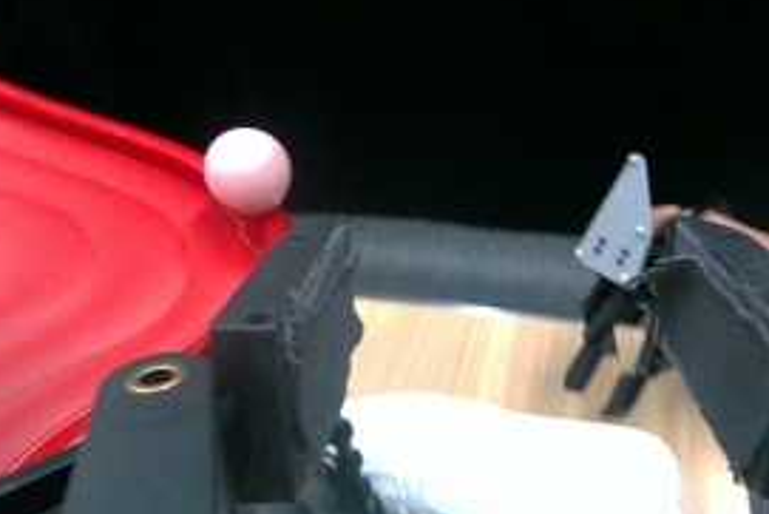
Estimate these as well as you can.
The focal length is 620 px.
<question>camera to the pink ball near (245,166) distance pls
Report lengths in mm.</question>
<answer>220 mm</answer>
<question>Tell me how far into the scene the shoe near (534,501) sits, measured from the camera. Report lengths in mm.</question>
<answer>383 mm</answer>
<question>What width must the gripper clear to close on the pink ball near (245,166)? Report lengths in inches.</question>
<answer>1 in</answer>
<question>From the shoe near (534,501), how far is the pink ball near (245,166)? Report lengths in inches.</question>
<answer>11 in</answer>
